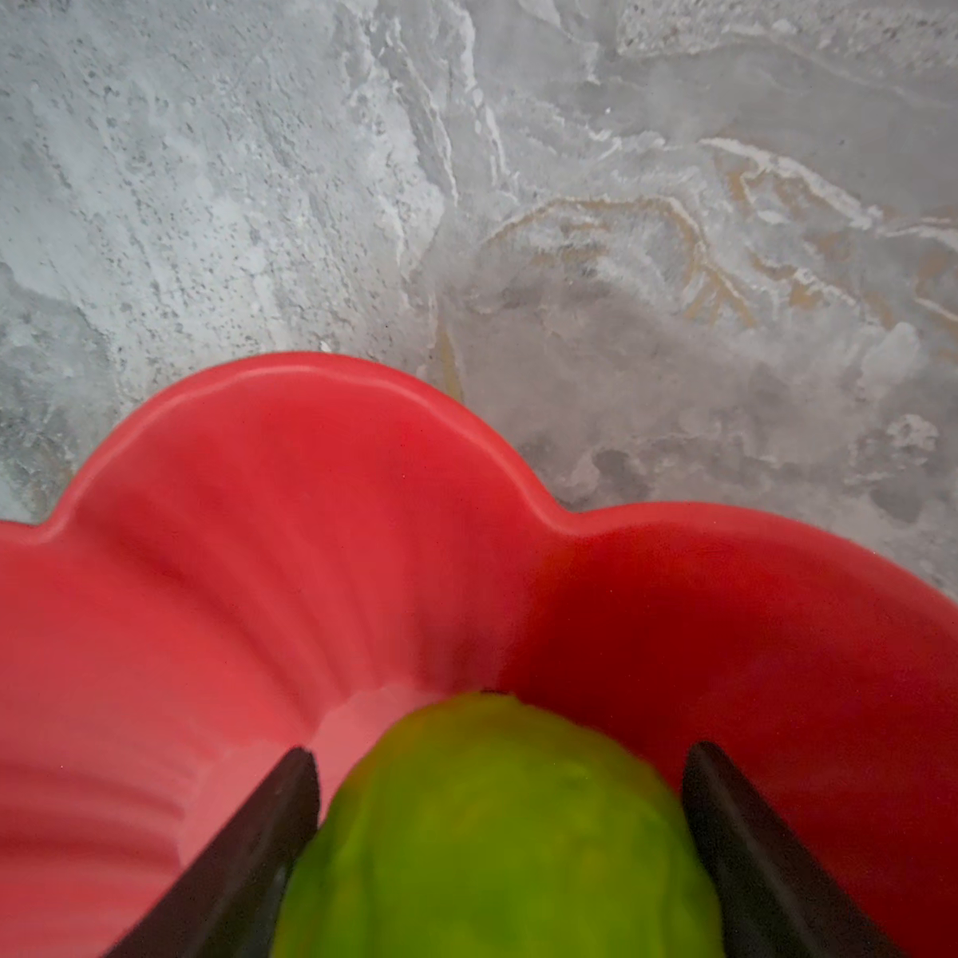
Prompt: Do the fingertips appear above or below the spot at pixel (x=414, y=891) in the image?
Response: above

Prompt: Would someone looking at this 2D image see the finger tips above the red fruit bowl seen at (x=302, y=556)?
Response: no

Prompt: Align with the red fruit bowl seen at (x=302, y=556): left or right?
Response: left

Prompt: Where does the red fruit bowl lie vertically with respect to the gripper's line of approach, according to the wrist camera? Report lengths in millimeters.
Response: 28 mm up

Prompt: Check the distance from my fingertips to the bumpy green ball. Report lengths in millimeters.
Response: around 26 mm

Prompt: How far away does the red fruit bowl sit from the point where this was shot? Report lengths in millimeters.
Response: around 102 mm

